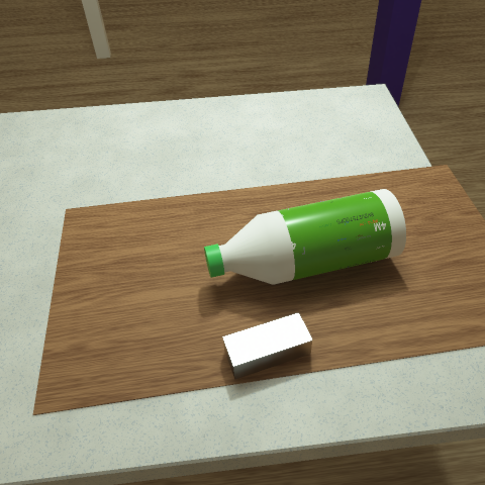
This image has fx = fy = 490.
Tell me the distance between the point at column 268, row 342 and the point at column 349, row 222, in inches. 5.2 inches
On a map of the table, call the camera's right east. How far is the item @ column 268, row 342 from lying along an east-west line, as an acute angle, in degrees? 19 degrees
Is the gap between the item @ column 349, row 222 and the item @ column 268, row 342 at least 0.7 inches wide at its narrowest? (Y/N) Y
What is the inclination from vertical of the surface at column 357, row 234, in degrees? 41 degrees
